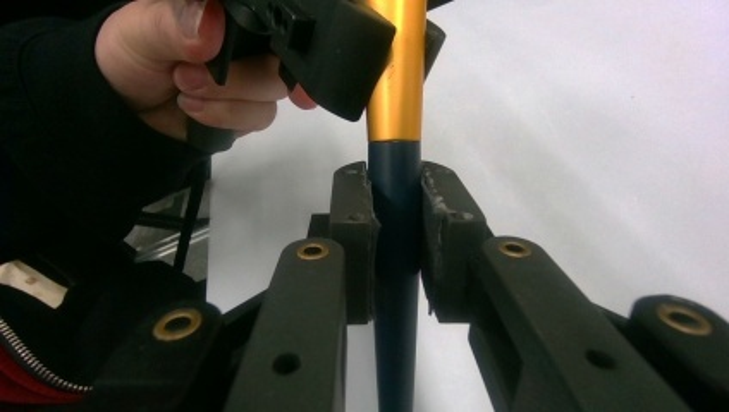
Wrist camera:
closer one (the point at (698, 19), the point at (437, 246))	the point at (437, 246)
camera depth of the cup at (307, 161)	not found
